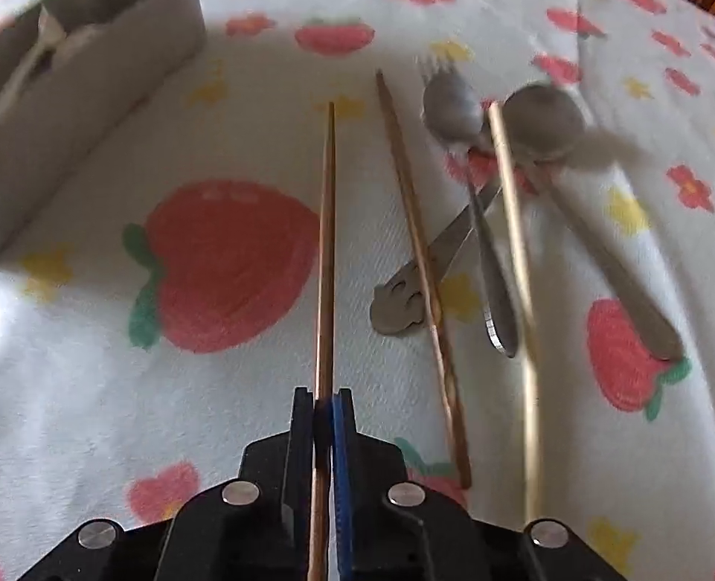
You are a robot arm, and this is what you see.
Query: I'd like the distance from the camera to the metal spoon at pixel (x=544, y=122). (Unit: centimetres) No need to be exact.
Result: 20
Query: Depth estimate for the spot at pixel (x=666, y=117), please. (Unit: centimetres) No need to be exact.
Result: 24
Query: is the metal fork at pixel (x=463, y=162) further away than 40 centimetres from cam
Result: no
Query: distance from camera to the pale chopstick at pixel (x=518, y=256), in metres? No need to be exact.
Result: 0.17
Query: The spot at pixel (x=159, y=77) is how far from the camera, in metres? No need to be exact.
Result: 0.23
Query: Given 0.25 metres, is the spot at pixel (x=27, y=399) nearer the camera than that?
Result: yes
